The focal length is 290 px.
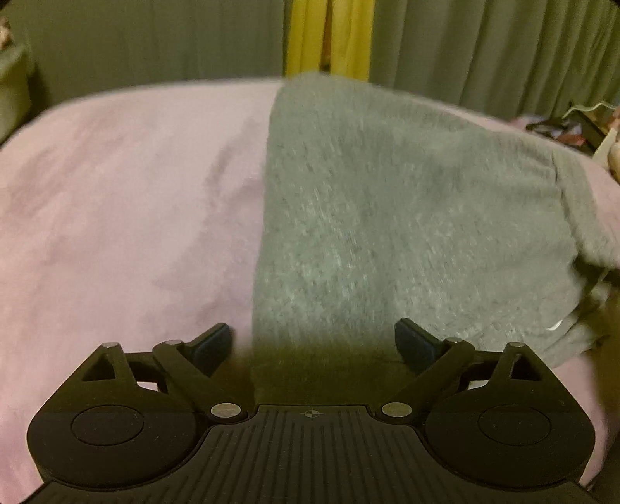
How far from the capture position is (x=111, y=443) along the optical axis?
4.2 centimetres

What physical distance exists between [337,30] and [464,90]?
0.649 meters

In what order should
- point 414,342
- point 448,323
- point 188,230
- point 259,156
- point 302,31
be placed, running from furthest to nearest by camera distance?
point 302,31
point 259,156
point 188,230
point 448,323
point 414,342

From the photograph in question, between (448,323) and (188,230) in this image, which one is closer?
(448,323)

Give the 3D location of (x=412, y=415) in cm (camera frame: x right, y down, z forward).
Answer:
(2.4, 3.7, 6.1)

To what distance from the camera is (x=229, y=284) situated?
0.182 m

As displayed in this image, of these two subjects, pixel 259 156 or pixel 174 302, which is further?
pixel 259 156

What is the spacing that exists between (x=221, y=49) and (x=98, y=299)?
1014 mm

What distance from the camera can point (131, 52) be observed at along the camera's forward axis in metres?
0.695

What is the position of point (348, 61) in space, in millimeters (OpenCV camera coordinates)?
(120, -706, 804)

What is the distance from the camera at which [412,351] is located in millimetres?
123

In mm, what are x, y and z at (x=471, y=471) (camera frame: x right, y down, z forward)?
(31, 41, 40)

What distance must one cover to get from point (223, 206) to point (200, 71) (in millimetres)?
971

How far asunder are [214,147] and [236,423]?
10.27 inches

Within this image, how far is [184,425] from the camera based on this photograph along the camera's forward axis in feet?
0.178

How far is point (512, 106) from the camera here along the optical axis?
39.07 inches

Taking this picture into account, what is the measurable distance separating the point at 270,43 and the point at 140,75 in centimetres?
52.7

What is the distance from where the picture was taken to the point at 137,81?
2.622 feet

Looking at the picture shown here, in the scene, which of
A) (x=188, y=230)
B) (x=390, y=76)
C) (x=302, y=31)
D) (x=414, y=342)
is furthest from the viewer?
(x=390, y=76)

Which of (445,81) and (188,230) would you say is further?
(445,81)

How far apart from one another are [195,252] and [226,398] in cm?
14.4

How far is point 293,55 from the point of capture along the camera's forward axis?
79.7cm

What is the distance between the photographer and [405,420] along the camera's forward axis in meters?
0.060
